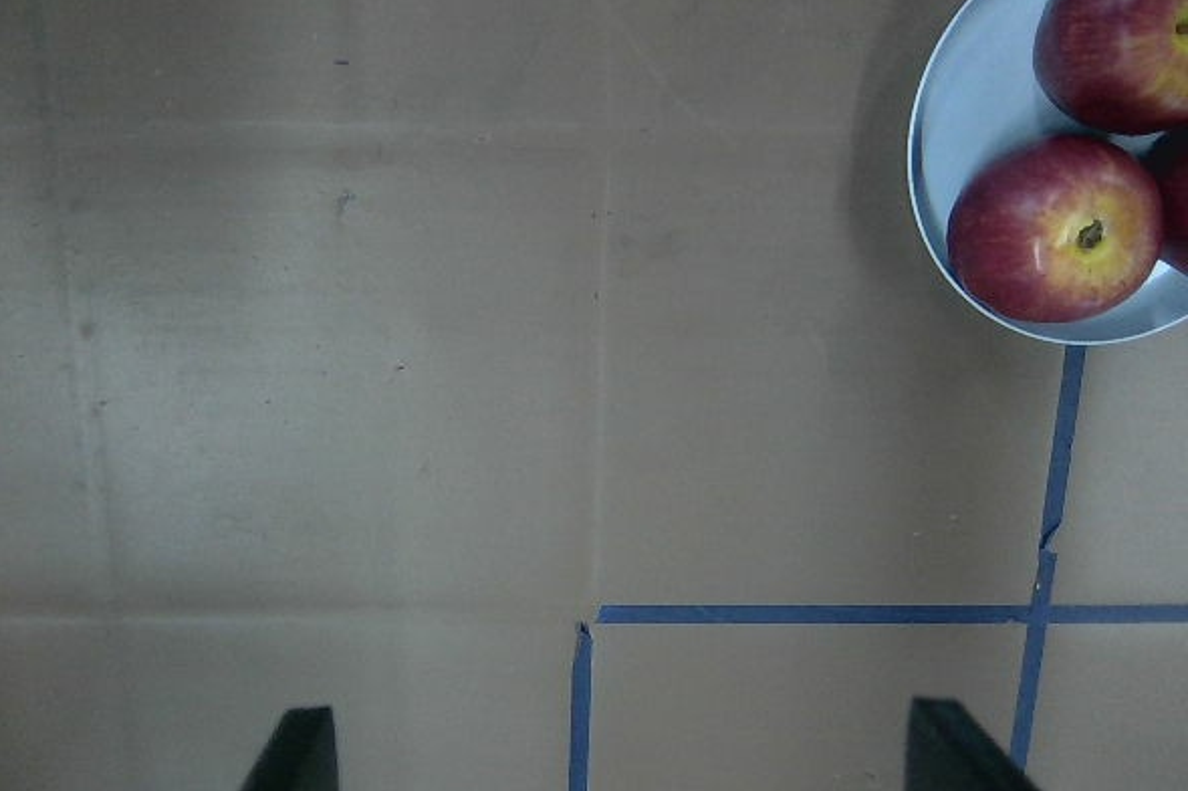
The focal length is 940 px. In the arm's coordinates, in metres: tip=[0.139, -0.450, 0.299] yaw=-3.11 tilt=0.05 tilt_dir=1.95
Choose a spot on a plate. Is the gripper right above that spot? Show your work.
Plate: at (983, 105)
Spot straight below the gripper: (564, 414)
Error right in the image: about 0.192 m
Error up in the image: about 0.139 m
Image right, in the arm's axes = (cos(yaw), sin(yaw)) = (cos(-3.11), sin(-3.11)) = (-1.000, -0.032)
Image up, in the arm's axes = (-sin(yaw), cos(yaw)) = (0.032, -1.000)
Move = error right * image right + error up * image up = 0.192 * (-1.000, -0.032) + 0.139 * (0.032, -1.000) = (-0.188, -0.145) m
New position = tip + move = (0.139, -0.450) + (-0.188, -0.145) = (-0.049, -0.595) m
Distance to move = sqrt((-0.188)^2 + (-0.145)^2) = 0.237 m
Lined up (within 0.02 m)? 0.237 >= 0.02, so no
